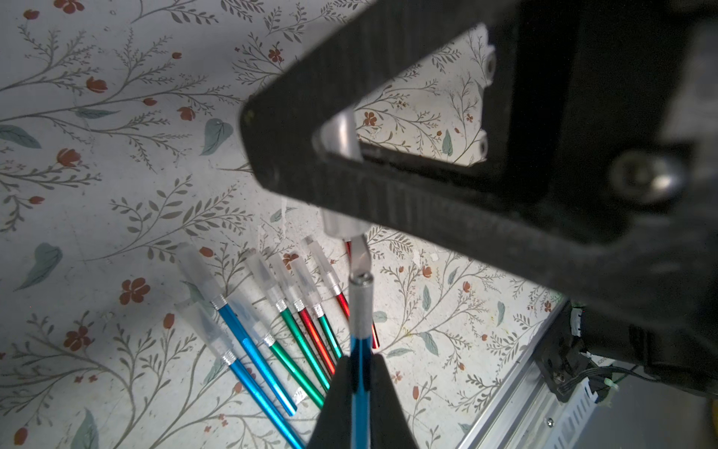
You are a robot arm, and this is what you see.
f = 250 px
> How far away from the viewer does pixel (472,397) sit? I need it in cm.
Pixel (472,397) sits 26.7 cm from the camera.
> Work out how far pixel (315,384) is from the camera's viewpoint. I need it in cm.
Seen from the camera, pixel (315,384) lies at a depth of 20.5 cm.
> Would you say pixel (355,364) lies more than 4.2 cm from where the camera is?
yes
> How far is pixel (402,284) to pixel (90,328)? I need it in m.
The distance separating pixel (402,284) and pixel (90,328) is roughly 0.234 m.
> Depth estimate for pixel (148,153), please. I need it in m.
The distance between the lens and pixel (148,153) is 0.185 m.
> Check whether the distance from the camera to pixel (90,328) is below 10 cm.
no
